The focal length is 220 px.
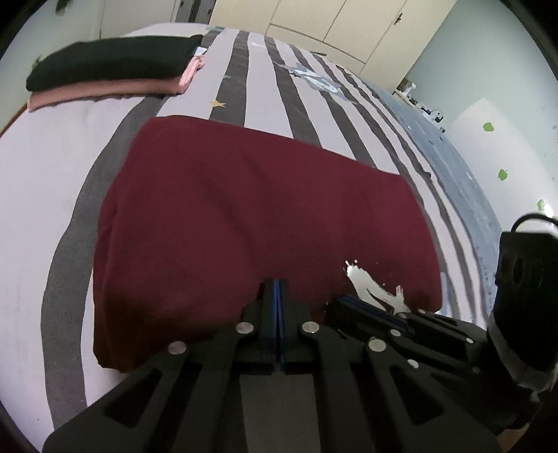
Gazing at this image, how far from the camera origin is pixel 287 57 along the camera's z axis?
48.1 centimetres

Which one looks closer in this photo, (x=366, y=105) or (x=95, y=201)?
(x=95, y=201)

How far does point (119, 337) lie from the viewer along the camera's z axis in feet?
0.252

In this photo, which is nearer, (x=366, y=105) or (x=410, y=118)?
(x=366, y=105)

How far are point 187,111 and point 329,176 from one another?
176mm

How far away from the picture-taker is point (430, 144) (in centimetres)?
59.8

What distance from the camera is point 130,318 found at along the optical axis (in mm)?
80

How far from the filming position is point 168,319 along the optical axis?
0.285 feet

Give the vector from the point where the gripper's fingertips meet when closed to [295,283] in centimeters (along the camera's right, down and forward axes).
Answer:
(1.4, 0.0, 0.1)

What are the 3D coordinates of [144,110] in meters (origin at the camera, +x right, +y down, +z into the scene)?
(-0.149, -0.136, 0.186)

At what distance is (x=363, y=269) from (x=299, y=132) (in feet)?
0.625

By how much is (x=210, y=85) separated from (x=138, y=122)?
0.133 m

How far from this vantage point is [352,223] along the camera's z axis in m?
0.163

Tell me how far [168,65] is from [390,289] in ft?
1.073

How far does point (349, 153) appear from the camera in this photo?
0.906 ft

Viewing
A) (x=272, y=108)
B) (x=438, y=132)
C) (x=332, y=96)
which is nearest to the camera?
(x=272, y=108)

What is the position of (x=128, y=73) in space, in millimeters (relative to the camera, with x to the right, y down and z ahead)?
(-166, -177, 151)

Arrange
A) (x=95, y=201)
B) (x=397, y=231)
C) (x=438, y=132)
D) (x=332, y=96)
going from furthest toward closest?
(x=438, y=132), (x=332, y=96), (x=397, y=231), (x=95, y=201)

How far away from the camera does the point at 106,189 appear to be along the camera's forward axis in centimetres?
13.0

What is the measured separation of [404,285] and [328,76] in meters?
0.606

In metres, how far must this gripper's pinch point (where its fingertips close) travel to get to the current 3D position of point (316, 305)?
0.032

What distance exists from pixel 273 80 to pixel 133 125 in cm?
27.9

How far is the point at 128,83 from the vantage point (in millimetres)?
172

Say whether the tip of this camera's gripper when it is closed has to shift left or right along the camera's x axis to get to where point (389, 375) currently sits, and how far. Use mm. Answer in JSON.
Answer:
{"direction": "right", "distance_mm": 36}

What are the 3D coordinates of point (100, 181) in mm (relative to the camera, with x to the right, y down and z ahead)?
(-143, -39, 131)

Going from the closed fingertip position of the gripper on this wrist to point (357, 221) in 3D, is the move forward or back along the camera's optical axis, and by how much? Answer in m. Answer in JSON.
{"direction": "forward", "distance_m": 0.036}

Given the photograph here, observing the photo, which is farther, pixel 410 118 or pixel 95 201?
pixel 410 118
